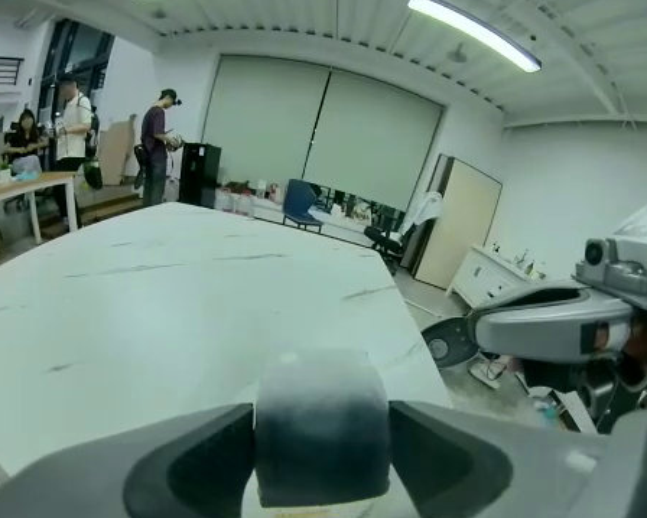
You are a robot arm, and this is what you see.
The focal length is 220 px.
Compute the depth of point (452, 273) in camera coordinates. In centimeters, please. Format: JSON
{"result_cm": 295.2}
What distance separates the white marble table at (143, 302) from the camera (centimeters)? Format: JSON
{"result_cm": 21.3}
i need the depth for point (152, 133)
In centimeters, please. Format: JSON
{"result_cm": 200.5}
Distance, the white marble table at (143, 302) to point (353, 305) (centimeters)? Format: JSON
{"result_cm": 29.3}
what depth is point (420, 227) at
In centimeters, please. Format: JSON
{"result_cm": 313.3}
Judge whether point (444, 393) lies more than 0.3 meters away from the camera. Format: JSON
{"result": false}
